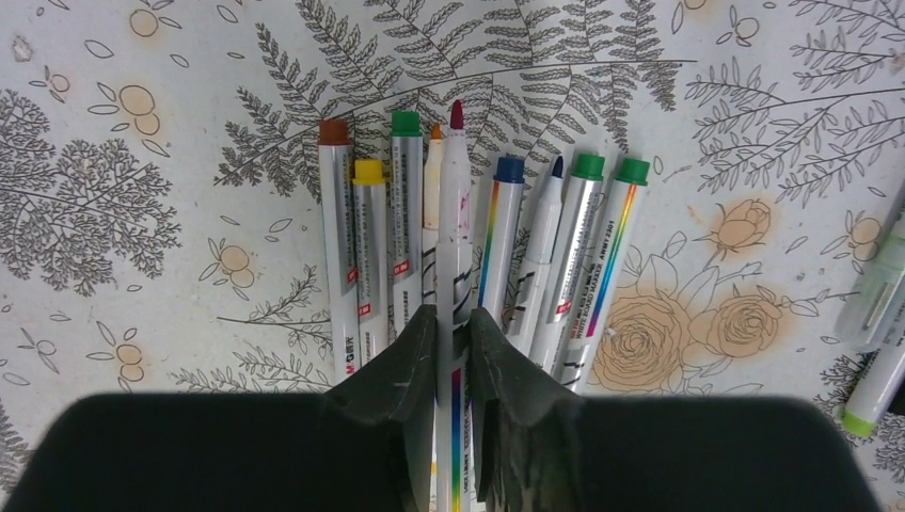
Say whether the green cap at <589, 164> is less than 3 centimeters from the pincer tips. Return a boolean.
false
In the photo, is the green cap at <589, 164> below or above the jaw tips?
above
